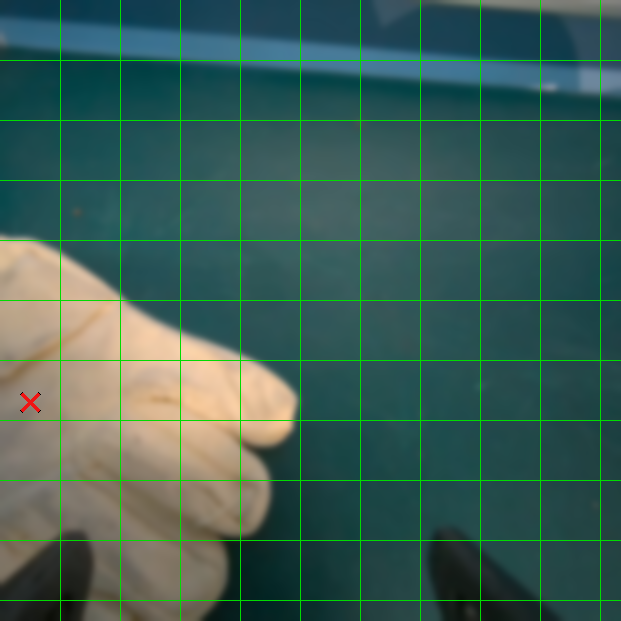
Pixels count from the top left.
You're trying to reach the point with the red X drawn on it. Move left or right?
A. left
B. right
A.
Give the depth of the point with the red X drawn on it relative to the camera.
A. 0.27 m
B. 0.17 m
B.
